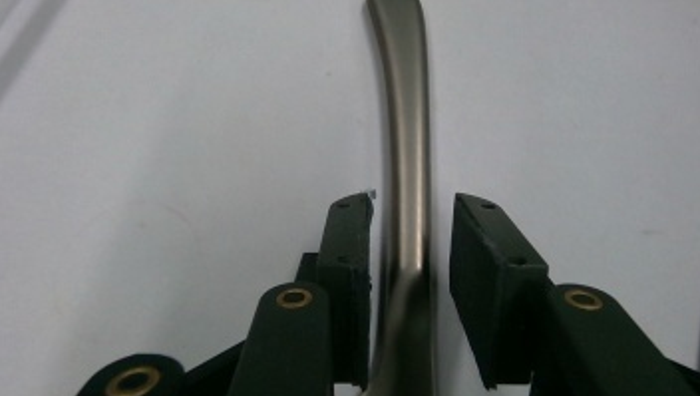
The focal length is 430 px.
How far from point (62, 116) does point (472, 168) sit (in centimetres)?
13.1

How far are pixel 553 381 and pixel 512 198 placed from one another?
6.6 centimetres

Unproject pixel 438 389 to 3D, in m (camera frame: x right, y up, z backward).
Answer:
(0.021, -0.045, -0.100)

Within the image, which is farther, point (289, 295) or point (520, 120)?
point (520, 120)

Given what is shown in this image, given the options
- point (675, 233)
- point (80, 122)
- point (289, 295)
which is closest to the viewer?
point (289, 295)

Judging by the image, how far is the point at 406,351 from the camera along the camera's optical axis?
10.0 cm

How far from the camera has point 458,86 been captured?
140 mm

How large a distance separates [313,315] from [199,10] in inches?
5.41

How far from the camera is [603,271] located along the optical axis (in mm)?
112

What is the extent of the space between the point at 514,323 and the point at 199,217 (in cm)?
9.0

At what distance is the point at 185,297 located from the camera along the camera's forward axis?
11.6 centimetres

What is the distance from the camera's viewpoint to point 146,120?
0.464 ft

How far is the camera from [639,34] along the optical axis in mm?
145

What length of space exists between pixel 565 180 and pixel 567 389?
79 mm

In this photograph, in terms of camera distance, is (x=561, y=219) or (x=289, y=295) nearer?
(x=289, y=295)

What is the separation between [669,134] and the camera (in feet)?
0.419

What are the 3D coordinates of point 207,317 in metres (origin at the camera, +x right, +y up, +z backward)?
(-0.037, -0.031, -0.114)

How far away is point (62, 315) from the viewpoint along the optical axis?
0.116 meters

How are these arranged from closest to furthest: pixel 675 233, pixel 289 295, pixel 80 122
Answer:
pixel 289 295
pixel 675 233
pixel 80 122

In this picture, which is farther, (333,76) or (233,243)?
(333,76)

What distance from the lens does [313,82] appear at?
14.4 cm

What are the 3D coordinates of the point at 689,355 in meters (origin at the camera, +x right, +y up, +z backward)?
(0.084, -0.039, -0.101)

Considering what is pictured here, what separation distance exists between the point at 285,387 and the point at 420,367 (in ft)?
0.175
